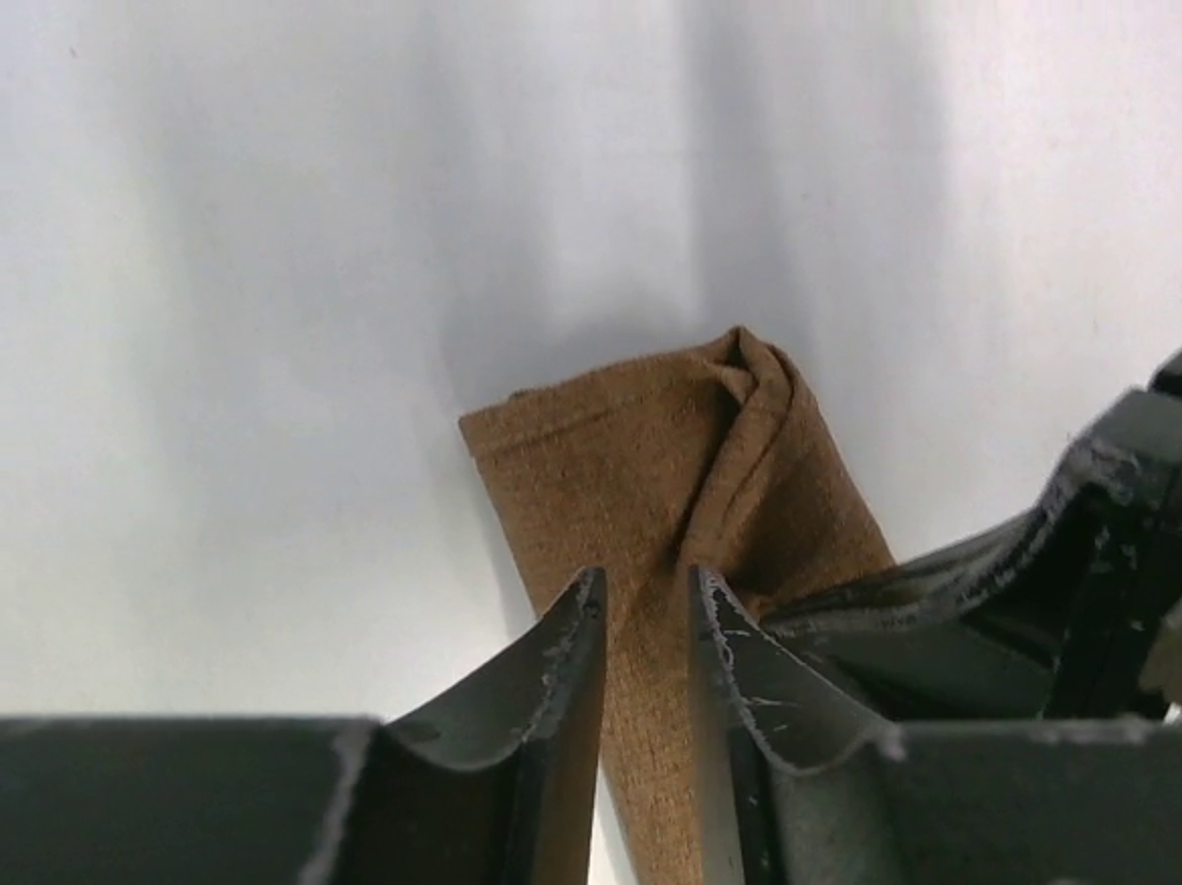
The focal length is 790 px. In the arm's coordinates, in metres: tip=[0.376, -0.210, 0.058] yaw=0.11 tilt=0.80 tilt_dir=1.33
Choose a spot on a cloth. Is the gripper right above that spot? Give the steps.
Cloth: at (649, 465)
Going straight down, the gripper lands at: (603, 546)
Gap right in the image ≈ 0.011 m
Gap up in the image ≈ 0.018 m
Image right, in the arm's axes = (cos(yaw), sin(yaw)) = (cos(0.11), sin(0.11)) = (0.994, 0.110)
Image up, in the arm's axes = (-sin(yaw), cos(yaw)) = (-0.110, 0.994)
Move = gap right × image right + gap up × image up = 0.011 × (0.994, 0.110) + 0.018 × (-0.110, 0.994) = (0.009, 0.019) m
New position = tip + move = (0.376, -0.210) + (0.009, 0.019) = (0.385, -0.191) m
Distance to move = √(0.009² + 0.019²) = 0.021 m
Lined up (within 0.02 m)? 0.021 ≥ 0.02, so no
